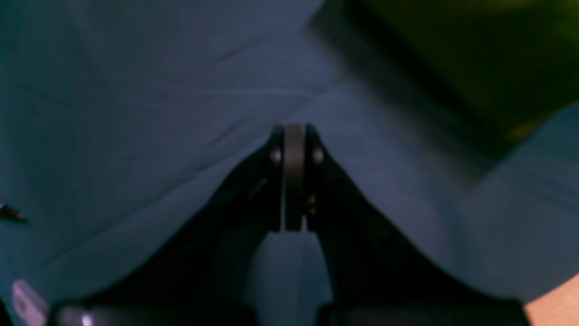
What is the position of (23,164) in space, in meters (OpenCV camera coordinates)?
(-0.261, -0.001, 0.232)

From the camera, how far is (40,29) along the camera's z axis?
0.688 feet

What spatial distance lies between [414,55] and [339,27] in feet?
0.15

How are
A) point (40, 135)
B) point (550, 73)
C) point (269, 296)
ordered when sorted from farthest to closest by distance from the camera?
point (40, 135) > point (269, 296) > point (550, 73)

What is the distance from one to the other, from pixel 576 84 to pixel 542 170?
4.4 centimetres

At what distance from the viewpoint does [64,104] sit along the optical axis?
0.21 meters

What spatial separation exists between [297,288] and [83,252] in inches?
7.91

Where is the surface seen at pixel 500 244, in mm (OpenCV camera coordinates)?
(115, 44, 136)

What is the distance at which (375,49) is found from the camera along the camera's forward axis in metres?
0.14

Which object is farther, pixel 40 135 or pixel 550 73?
pixel 40 135

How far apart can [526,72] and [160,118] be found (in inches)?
8.97

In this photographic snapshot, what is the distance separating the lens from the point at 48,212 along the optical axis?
229mm

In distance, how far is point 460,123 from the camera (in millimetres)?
135

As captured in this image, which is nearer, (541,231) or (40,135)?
(541,231)

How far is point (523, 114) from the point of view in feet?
0.41

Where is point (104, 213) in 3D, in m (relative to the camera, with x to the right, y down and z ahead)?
(-0.163, 0.042, 0.210)

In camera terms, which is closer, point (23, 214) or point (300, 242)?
point (300, 242)

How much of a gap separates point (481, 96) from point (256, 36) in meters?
0.14

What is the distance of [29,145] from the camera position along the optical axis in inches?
8.93

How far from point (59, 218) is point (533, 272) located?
0.36m

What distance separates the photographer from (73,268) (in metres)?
0.23

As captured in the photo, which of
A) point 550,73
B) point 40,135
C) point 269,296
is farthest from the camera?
point 40,135

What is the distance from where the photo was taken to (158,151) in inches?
7.41
